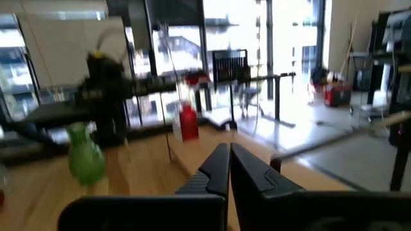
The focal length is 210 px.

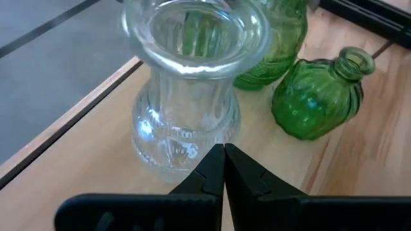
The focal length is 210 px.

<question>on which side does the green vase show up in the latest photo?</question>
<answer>right</answer>
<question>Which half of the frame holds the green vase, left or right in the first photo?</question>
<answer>left</answer>
